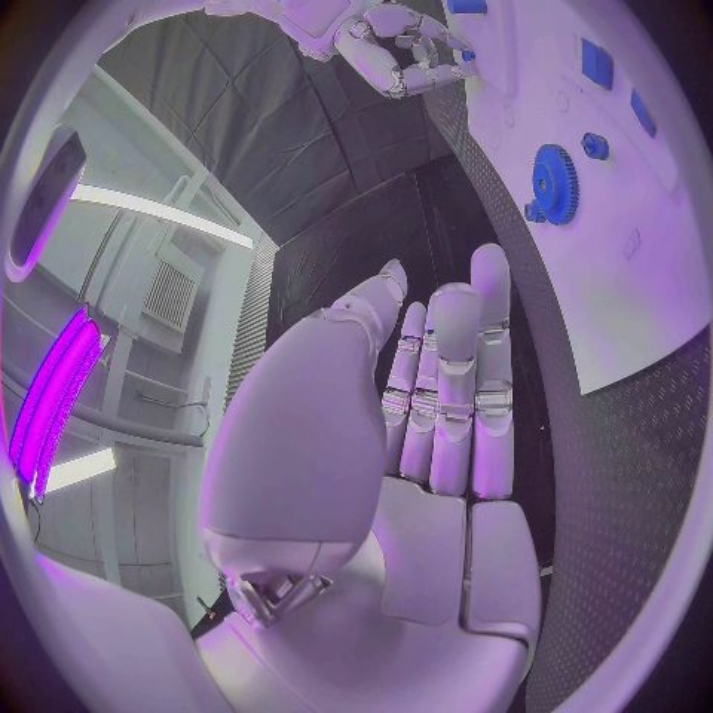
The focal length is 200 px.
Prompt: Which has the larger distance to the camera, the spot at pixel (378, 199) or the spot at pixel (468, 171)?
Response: the spot at pixel (378, 199)

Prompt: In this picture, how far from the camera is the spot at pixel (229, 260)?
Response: about 173.8 cm

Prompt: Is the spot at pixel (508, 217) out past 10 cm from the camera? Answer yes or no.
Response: yes

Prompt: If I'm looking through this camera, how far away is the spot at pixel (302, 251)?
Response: about 120.1 cm

